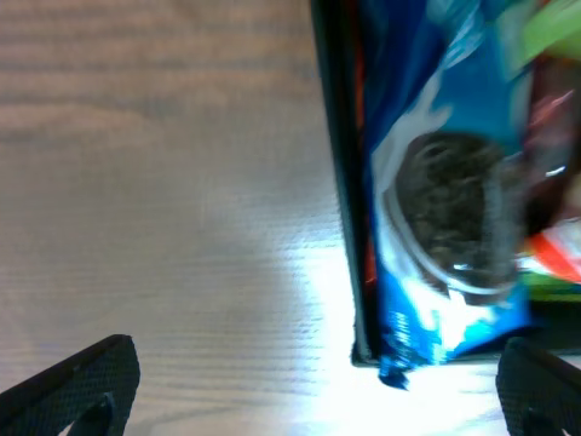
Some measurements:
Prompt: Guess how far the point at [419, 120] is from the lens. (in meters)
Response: 0.086 meters

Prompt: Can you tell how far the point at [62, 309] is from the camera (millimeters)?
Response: 249 millimeters

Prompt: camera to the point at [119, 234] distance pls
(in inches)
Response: 8.7 inches

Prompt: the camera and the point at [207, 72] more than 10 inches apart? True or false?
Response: false

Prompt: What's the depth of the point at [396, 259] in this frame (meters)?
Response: 0.099 meters

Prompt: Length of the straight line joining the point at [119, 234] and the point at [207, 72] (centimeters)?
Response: 10.2 centimeters

